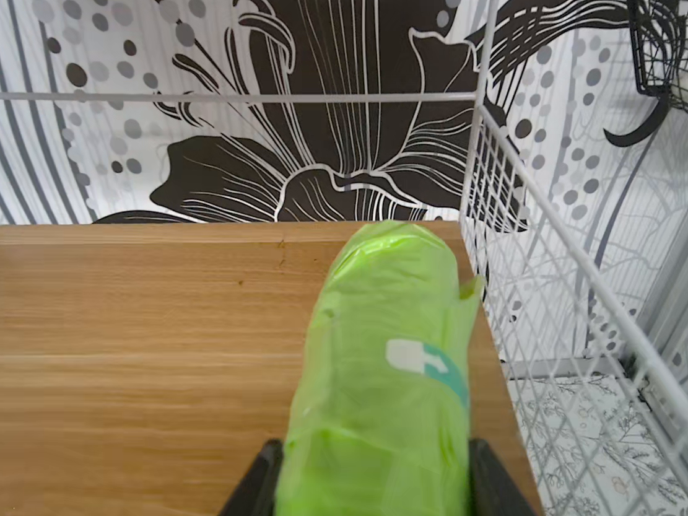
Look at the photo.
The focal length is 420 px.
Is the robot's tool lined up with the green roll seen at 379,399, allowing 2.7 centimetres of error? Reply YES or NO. YES
